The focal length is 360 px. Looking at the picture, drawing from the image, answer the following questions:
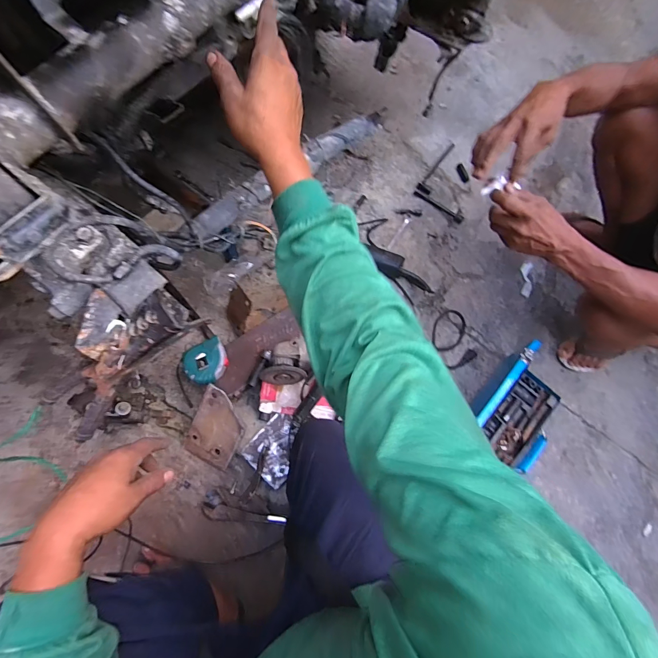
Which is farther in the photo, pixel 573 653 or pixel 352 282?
pixel 352 282

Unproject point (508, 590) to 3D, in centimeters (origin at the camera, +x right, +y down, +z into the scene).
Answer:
(8.0, 11.7, 15.9)

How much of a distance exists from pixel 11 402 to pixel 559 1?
256.7 centimetres

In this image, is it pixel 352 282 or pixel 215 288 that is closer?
pixel 352 282

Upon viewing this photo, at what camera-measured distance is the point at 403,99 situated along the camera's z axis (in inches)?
51.22

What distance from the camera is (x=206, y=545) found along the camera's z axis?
0.77m

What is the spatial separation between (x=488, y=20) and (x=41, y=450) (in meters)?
2.15

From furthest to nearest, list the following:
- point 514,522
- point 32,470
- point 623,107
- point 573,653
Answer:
point 32,470 → point 623,107 → point 514,522 → point 573,653

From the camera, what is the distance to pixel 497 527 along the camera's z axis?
18.1 centimetres

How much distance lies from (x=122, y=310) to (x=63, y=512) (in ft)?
0.71

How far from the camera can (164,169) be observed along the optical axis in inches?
41.53

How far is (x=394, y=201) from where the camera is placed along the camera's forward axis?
1085 mm

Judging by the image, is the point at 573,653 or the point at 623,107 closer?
the point at 573,653

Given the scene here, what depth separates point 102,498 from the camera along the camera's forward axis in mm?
367

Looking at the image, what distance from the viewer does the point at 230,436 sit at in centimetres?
78.7

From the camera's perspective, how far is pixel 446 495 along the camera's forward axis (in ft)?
0.69

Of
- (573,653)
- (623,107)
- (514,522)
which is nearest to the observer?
(573,653)

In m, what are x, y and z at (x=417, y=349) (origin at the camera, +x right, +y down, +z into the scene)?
(0.081, 0.019, 0.325)

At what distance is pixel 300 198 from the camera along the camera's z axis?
35.1 centimetres

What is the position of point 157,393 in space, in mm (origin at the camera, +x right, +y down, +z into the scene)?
(-419, 159, 870)

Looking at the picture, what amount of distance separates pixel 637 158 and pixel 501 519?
0.92 metres

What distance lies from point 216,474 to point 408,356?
2.190 ft

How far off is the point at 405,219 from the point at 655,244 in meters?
0.60
